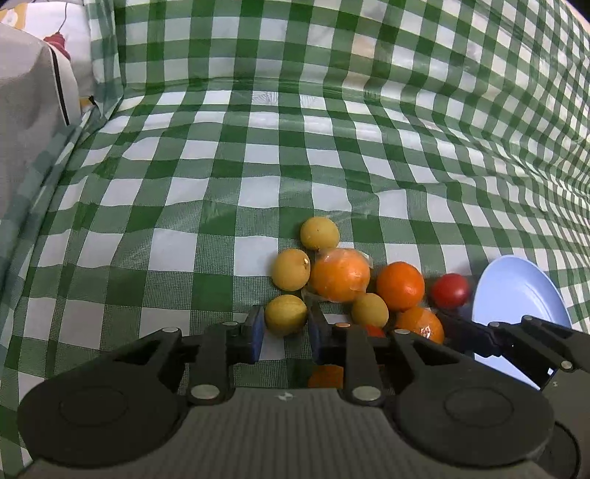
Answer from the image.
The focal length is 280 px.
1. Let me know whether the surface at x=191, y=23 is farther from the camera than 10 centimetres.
Yes
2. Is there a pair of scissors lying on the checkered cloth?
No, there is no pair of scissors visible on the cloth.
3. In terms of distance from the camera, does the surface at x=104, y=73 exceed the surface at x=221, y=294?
Yes
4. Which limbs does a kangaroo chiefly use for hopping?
A kangaroo chiefly uses its powerful hind legs for hopping.
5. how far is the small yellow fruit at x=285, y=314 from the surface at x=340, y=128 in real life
23.3 centimetres
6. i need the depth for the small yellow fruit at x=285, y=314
14.8 centimetres
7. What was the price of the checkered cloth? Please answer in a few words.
The photo cannot show that.
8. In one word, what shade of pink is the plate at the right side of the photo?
Lavender-blue
